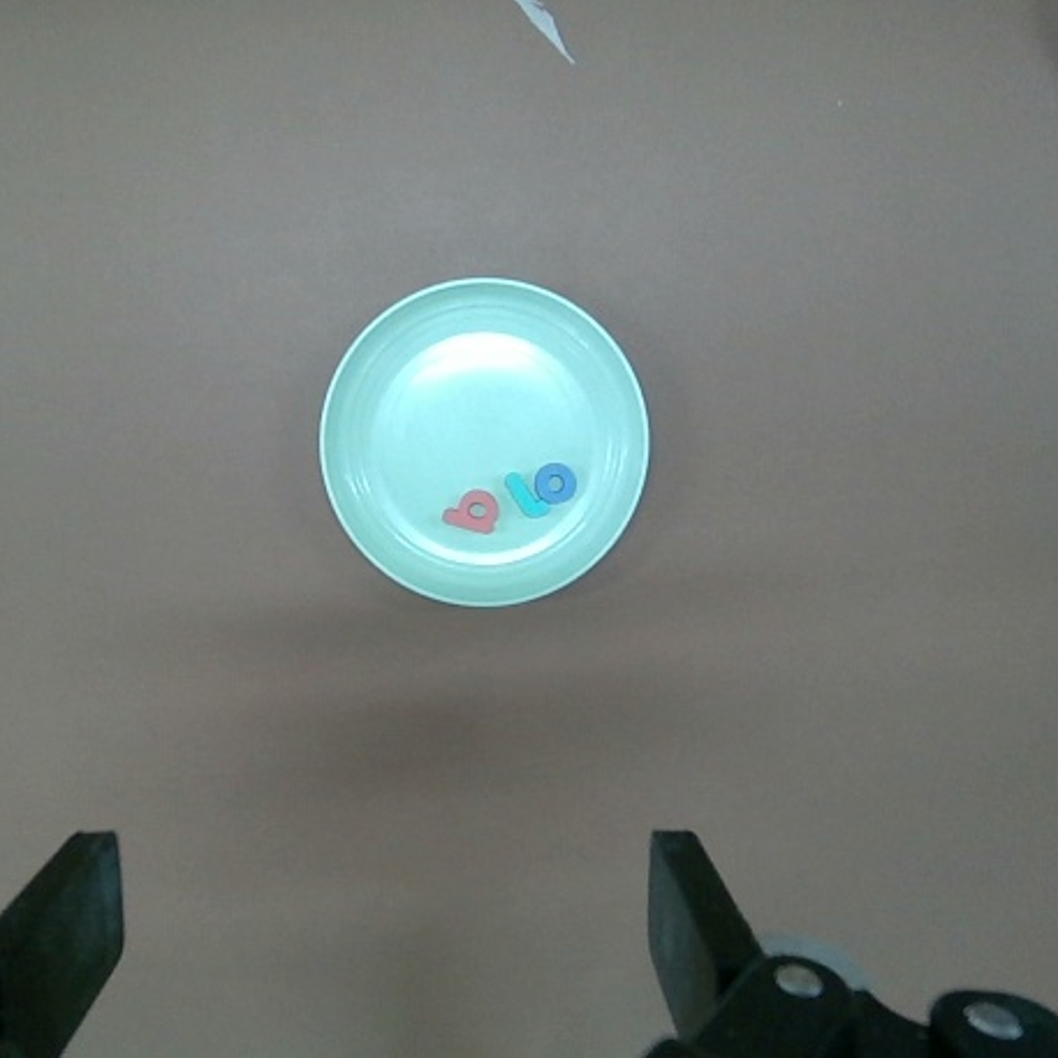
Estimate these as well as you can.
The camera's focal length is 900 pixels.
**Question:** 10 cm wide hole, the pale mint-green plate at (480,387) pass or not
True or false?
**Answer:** False

